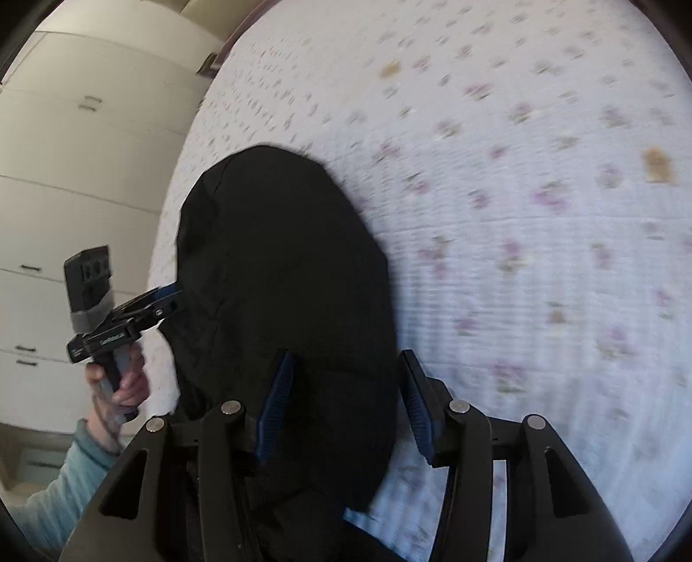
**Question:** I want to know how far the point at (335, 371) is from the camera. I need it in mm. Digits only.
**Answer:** 122

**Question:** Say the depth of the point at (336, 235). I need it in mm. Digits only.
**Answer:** 140

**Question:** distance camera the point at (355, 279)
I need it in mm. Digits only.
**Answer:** 132

